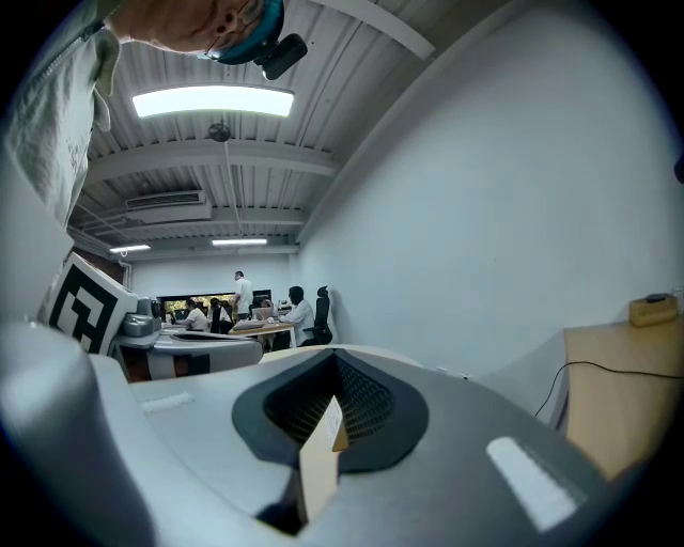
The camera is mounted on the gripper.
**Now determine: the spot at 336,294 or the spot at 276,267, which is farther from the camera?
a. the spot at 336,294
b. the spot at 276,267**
b.

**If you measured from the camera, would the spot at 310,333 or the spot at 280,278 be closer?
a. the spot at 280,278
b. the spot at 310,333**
b.

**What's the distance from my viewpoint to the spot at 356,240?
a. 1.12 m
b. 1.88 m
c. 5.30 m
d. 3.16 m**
b.

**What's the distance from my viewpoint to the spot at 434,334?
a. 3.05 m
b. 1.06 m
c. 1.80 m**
b.

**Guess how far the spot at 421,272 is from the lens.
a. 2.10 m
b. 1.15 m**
b.

